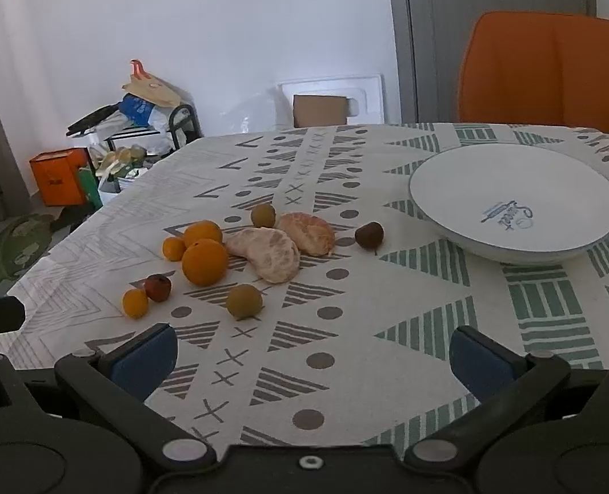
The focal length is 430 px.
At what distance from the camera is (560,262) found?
31.5 centimetres

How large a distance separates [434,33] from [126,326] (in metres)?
1.648

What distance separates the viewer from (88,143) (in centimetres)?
197.0

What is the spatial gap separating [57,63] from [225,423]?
2.535 metres

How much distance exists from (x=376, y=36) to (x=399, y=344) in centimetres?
164.0

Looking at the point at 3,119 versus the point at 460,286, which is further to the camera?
the point at 3,119

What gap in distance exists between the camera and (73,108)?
85.31 inches

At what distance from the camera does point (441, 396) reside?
0.786 feet

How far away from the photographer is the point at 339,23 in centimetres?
161.0

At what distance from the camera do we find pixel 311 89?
178.7cm

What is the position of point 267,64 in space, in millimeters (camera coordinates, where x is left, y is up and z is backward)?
(168, 815, -1787)

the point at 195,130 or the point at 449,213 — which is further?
the point at 195,130

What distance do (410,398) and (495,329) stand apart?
0.084m

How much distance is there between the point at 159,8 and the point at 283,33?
64.3 centimetres

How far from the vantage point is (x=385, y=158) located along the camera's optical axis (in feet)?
1.706

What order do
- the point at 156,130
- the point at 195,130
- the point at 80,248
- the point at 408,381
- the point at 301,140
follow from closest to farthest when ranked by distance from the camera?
the point at 408,381 < the point at 80,248 < the point at 301,140 < the point at 156,130 < the point at 195,130

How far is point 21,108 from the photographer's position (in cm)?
221.0

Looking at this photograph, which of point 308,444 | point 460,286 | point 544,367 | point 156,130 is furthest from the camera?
point 156,130

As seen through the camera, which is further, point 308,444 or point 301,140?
point 301,140

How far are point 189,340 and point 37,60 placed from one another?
2589 millimetres

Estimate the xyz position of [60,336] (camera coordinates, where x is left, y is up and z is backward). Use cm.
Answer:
(21.8, -8.2, -33.1)

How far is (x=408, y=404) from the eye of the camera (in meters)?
0.239

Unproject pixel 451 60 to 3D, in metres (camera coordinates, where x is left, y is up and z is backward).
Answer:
(-0.603, 0.763, -1.565)
